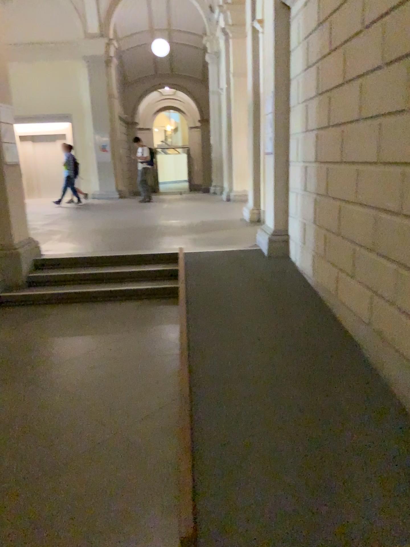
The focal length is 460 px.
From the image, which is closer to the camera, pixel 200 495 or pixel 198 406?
pixel 200 495

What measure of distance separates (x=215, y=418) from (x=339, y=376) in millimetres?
890

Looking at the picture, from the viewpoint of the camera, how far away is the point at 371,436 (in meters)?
2.40

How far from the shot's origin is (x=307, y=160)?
4324 mm

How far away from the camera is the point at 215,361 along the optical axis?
318cm

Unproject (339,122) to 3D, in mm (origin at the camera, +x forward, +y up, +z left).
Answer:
(3430, 1095, -1019)

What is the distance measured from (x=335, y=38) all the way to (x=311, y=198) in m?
1.34

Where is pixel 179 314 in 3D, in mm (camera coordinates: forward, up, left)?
(3729, -381, 202)

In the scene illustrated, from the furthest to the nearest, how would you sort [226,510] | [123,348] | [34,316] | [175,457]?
[34,316] > [123,348] > [175,457] > [226,510]

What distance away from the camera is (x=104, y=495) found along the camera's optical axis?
2150mm

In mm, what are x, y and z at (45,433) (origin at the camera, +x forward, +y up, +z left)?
(2656, -968, 927)

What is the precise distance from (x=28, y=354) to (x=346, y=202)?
2.78 m

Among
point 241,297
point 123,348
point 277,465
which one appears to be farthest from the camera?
point 241,297

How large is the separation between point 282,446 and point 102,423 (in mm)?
1083

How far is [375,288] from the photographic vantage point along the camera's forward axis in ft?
9.51

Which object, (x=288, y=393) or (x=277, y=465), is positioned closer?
(x=277, y=465)

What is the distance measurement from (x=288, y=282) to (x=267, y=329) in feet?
3.50

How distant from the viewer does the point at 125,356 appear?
3664mm

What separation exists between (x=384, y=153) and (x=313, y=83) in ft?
5.38

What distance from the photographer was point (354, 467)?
7.18ft

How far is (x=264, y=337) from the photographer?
3.47 m

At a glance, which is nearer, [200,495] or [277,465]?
[200,495]

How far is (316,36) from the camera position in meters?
3.94
